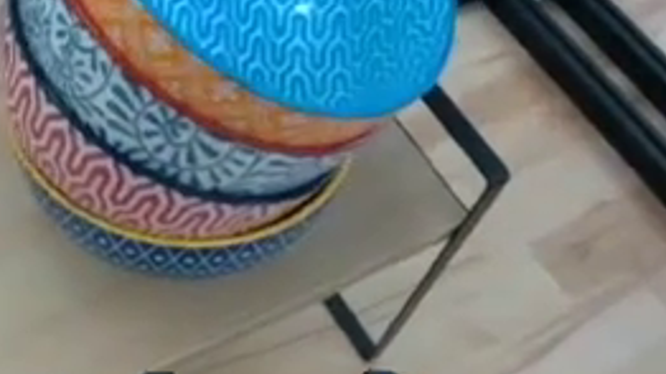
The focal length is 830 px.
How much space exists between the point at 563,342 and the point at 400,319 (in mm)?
141

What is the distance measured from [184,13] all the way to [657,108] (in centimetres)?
52.2

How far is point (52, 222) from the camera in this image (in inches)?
12.28

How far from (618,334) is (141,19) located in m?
0.42

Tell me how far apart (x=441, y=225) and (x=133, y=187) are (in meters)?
0.16

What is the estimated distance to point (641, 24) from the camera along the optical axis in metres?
0.71

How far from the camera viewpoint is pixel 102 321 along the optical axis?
294mm

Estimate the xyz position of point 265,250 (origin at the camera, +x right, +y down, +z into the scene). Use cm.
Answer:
(-2.4, 2.2, 28.1)

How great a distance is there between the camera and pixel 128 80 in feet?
0.69

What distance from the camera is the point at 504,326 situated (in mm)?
516

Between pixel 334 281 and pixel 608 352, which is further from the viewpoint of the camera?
pixel 608 352

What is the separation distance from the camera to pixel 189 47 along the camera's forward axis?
20.2 cm

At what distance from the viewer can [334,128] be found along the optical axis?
0.22 meters

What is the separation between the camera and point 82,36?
212mm

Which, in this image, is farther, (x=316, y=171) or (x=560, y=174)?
(x=560, y=174)

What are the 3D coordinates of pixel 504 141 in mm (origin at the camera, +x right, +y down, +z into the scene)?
(115, -30, 605)

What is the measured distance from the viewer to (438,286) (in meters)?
0.52

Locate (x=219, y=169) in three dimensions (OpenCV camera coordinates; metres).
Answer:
(-0.032, -0.005, 0.226)

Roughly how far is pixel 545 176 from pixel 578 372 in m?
0.14

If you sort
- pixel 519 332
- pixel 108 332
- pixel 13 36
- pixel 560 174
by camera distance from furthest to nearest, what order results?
pixel 560 174 > pixel 519 332 > pixel 108 332 > pixel 13 36

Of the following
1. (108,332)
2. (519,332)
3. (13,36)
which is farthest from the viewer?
(519,332)

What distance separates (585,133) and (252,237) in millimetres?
419
